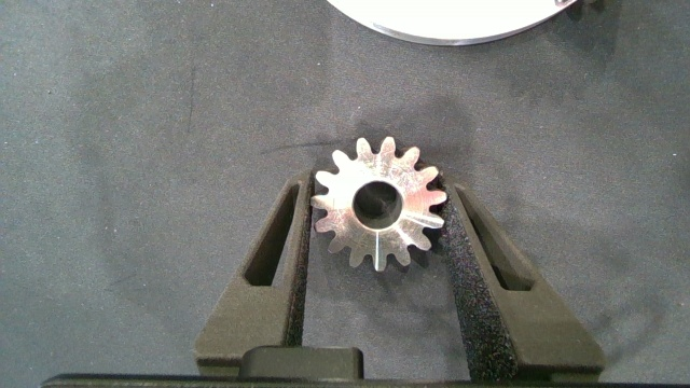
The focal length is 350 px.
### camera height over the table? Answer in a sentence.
It's 134 millimetres up.

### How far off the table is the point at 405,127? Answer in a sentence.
It's 0 millimetres up.

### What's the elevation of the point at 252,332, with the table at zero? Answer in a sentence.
Its height is 72 millimetres.

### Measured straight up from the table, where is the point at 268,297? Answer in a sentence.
Its height is 65 millimetres.

